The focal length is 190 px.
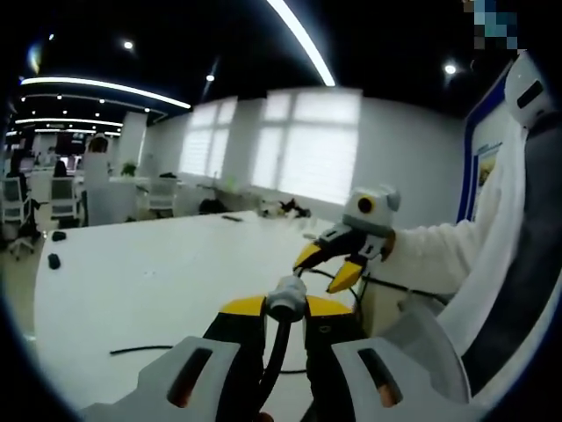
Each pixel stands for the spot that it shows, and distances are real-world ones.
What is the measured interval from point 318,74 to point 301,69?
278 millimetres

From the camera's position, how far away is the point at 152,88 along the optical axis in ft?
8.29

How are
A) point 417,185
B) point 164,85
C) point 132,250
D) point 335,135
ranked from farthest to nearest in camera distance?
point 164,85 > point 335,135 > point 417,185 > point 132,250

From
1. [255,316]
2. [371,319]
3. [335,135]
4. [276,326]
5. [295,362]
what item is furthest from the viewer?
[335,135]

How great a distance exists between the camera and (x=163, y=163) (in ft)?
13.29

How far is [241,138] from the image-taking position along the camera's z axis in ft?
9.66

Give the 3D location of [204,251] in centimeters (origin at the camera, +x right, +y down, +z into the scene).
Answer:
(-35.8, 17.5, 77.6)

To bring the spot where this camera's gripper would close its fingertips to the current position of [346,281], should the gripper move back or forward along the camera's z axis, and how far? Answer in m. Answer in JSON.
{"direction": "forward", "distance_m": 0.094}

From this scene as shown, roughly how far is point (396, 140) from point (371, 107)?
55.6 cm

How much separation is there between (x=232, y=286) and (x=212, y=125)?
11.675 feet

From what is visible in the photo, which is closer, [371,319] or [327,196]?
[371,319]

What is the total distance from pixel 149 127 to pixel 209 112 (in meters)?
3.21

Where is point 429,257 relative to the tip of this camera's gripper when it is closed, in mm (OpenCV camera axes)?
(269, 25, 143)

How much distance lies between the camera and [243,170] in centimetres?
296.6

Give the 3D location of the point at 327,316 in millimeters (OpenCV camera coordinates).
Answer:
(21, 49, 75)

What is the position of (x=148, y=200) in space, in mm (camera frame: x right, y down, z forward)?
(-2024, -184, 2263)

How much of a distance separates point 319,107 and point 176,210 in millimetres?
2711

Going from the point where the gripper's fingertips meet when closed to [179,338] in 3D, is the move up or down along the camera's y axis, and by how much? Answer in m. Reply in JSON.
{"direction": "down", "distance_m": 0.224}

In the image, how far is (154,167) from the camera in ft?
14.06

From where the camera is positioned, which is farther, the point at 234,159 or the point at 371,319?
the point at 234,159

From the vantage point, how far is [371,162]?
211.3cm

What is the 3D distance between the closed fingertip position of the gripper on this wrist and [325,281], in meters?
0.66

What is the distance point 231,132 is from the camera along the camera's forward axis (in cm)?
303.8

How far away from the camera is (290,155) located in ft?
8.52

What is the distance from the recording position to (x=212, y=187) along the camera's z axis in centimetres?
296.1

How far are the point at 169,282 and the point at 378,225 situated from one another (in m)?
0.59

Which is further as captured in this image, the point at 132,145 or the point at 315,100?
the point at 132,145
